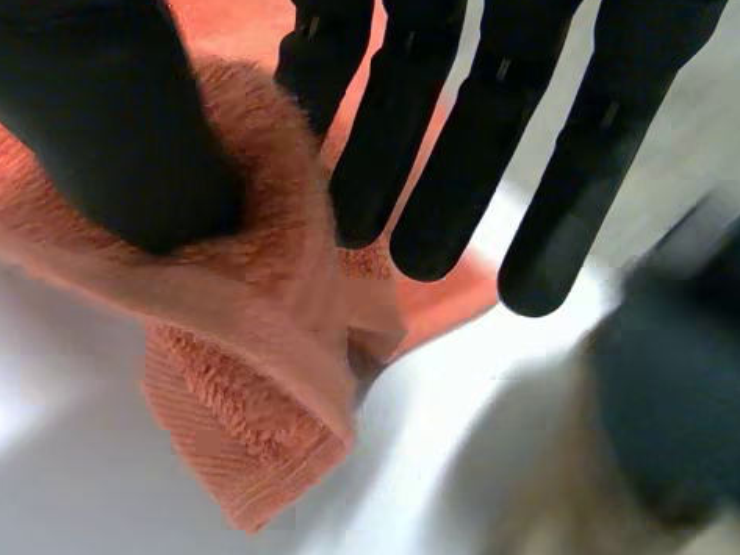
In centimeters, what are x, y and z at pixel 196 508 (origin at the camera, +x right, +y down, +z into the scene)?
(-5.3, 7.1, 18.3)

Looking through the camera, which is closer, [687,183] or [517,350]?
[517,350]

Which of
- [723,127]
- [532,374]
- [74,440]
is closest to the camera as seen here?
[74,440]

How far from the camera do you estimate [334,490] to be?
0.220 m

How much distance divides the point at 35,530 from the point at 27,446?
0.081ft

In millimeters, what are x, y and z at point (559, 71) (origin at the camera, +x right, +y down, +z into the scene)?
(167, -183, 560)

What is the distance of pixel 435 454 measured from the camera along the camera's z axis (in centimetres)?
26.6

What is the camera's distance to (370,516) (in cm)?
22.1

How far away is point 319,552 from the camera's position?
198 millimetres

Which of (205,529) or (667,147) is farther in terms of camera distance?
(667,147)

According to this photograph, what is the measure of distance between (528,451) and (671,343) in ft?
0.567

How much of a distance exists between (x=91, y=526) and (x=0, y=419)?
0.040 metres

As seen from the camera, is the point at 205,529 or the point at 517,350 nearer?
the point at 205,529

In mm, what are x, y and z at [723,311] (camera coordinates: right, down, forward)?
(92, 9, 164)

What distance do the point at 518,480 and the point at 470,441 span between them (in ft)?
0.096

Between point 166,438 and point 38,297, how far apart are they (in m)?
0.064

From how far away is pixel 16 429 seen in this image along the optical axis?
16.8cm

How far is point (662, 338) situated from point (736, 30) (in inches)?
18.13

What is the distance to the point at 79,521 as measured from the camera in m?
0.161

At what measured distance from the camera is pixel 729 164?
1.753ft

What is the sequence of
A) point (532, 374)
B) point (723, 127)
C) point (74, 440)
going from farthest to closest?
point (723, 127)
point (532, 374)
point (74, 440)

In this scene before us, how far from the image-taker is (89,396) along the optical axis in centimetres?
18.8

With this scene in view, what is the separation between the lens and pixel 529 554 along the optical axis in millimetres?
185
